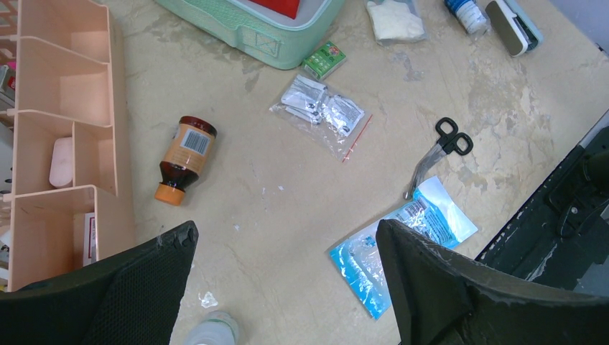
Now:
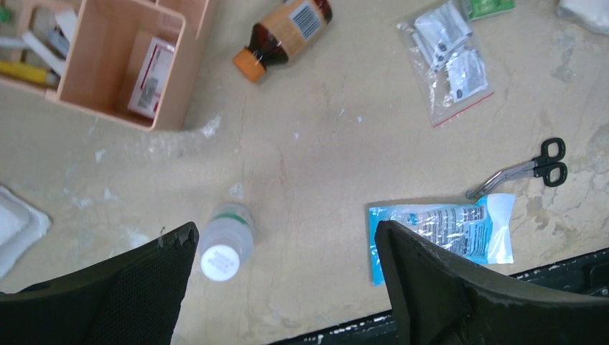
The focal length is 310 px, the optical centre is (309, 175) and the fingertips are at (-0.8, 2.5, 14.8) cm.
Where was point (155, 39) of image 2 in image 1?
[88, 215]
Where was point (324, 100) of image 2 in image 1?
[244, 189]
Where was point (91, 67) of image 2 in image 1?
[41, 262]
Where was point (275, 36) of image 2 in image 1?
[177, 164]
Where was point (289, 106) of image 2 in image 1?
[220, 208]
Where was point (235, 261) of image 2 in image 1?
out of view
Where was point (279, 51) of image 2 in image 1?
[187, 173]
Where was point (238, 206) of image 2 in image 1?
[214, 313]
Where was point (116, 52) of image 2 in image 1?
[60, 241]
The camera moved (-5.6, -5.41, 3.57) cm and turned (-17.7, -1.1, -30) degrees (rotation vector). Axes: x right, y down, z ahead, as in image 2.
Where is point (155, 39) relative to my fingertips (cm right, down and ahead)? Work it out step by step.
In image 1: (88, 215)
Lens distortion: small
Without the rotation = (88, 215) rotated by (17.7, 1.1, 30) degrees = (118, 1)
Parallax in y = 1 − 39 = -38 px
Pixels from centre = 1 − 175 = -174 px
Depth = (focal length × move down − pixels from centre × move ahead) ÷ parallax = (310 × (-5.41) − (-174) × 3.57) ÷ (-38) = (-1677.1 − (-621.18)) ÷ (-38) = -1055.92 ÷ (-38) = 27.8 cm
Right of the camera ≈ -13.9 cm
Down from the camera ≈ -12.4 cm
From the fingertips = (right, down, depth) − fingertips = (-13.9, -12.4, 27.8) − (-0.8, 2.5, 14.8) = (-13.1, -14.9, 13.0) cm
Is that point where the fingertips would close? no
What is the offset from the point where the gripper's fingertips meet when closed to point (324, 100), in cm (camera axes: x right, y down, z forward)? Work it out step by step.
In image 1: (244, 189)
Lens distortion: small
Without the rotation = (244, 189) rotated by (17.7, 1.1, 30) degrees = (274, 61)
Parallax in x = 274 − 324 = -50 px
Pixels from centre = 274 − 309 = -35 px
Depth = (focal length × move right − pixels from centre × move ahead) ÷ parallax = (310 × (-5.6) − (-35) × 3.57) ÷ (-50) = (-1736 − (-124.95)) ÷ (-50) = -1611.05 ÷ (-50) = 32.2 cm
Right of the camera = (x − centre x) × depth ÷ focal length = (324 − 309) × 32.2 ÷ 310 = 1.6 cm
Down from the camera = (y − centre y) × depth ÷ focal length = (100 − 175) × 32.2 ÷ 310 = -7.8 cm
From the fingertips = (right, down, depth) − fingertips = (1.6, -7.8, 32.2) − (-0.8, 2.5, 14.8) = (2.4, -10.3, 17.4) cm
Is that point where the fingertips would close? no
